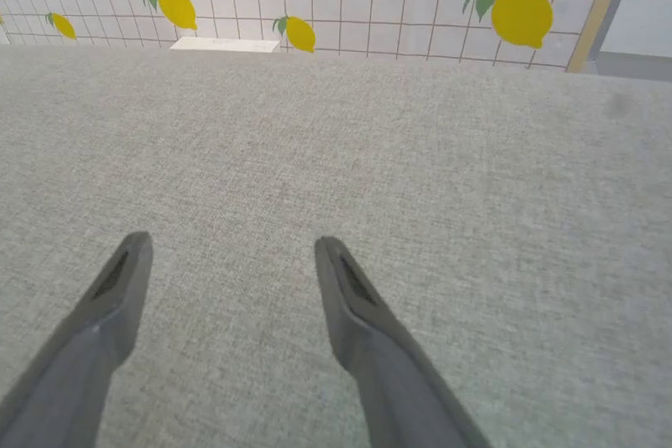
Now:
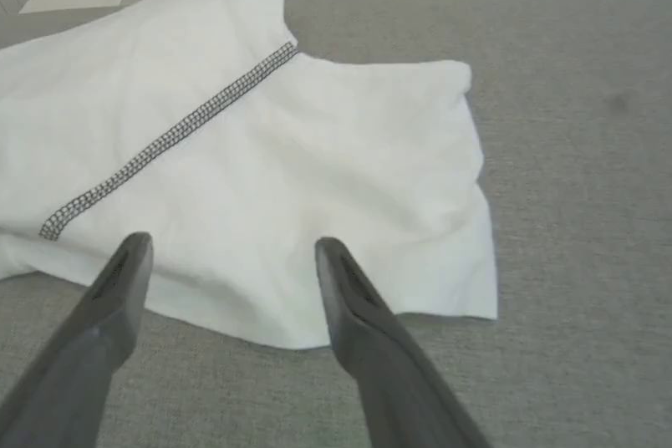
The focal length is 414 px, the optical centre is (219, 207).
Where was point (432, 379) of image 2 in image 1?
on the gripper
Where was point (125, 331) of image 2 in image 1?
on the gripper
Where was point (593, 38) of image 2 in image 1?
out of view
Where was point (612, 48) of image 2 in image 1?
out of view
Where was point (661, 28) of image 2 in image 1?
out of view
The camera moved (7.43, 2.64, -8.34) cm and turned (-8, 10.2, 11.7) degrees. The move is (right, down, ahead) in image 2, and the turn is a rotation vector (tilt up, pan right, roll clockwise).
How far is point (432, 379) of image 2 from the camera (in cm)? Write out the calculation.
Same point in image 1: it moves with the camera, so can't triangulate
Depth by eye ≈ 7.0 cm
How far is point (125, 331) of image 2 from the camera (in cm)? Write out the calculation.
Same point in image 1: it moves with the camera, so can't triangulate
Depth by eye ≈ 8.5 cm
